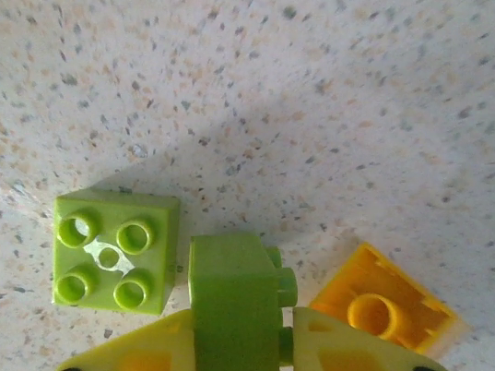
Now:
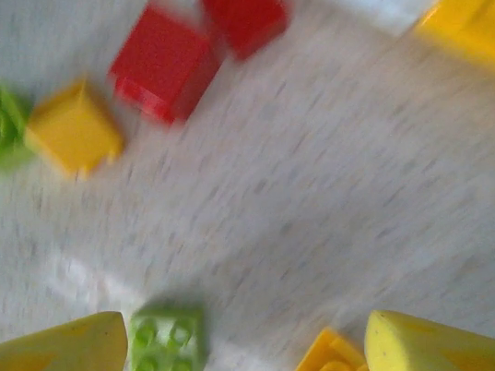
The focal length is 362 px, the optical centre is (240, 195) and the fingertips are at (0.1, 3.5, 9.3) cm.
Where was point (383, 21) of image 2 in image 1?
out of view
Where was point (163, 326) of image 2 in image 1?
[113, 219]
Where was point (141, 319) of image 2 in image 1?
[77, 204]
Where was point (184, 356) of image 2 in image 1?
[143, 269]
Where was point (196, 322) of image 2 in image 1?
[167, 218]
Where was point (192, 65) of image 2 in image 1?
out of view
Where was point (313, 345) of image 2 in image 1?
[345, 266]
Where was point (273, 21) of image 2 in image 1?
out of view
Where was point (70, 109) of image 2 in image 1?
out of view
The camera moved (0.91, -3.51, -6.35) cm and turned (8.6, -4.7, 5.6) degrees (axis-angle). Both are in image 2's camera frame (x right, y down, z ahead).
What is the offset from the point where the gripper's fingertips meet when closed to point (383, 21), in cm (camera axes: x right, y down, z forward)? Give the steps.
Same point in image 1: out of view, so can't triangulate
Depth by eye: about 14.3 cm
Right of the camera = (x - centre x) * depth / focal length = (383 - 240) * 14.3 / 362 = 5.6 cm
Down from the camera = (y - centre y) * depth / focal length = (21 - 195) * 14.3 / 362 = -6.9 cm
Offset = (right, down, depth) - fingertips = (5.6, -6.9, 14.3) - (0.1, 3.5, 9.3) = (5.5, -10.4, 5.0) cm
Between the fingers? no
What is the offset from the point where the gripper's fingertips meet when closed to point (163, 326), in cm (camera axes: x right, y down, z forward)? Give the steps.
Same point in image 1: (113, 219)
Lens distortion: small
Corrected for the turn = (113, 219) rotated by (-8.6, 4.7, -5.6) degrees = (148, 284)
Disparity in y = 284 - 326 = -42 px
Pixels from centre = 284 - 195 = 89 px
Depth = (focal length * move down - pixels from centre * move ahead) / disparity = (362 * (-3.51) - 89 * (-6.35)) / (-42) = (-1270.62 - (-565.15)) / (-42) = -705.47 / (-42) = 16.8 cm
Right of the camera = (x - centre x) * depth / focal length = (163 - 240) * 16.8 / 362 = -3.6 cm
Down from the camera = (y - centre y) * depth / focal length = (326 - 195) * 16.8 / 362 = 6.1 cm
Offset = (right, down, depth) - fingertips = (-3.6, 6.1, 16.8) - (0.1, 3.5, 9.3) = (-3.7, 2.6, 7.5) cm
Between the fingers? no
